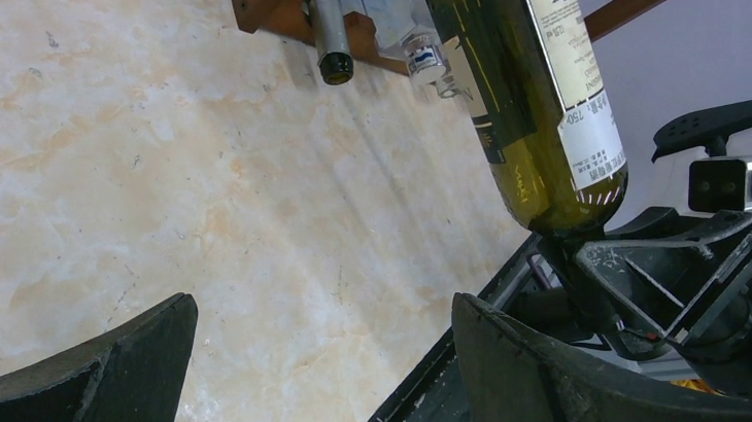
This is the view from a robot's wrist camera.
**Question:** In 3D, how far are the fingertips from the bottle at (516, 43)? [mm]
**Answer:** 194

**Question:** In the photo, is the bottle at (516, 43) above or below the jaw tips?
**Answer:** above

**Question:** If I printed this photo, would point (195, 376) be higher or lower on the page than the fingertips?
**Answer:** lower

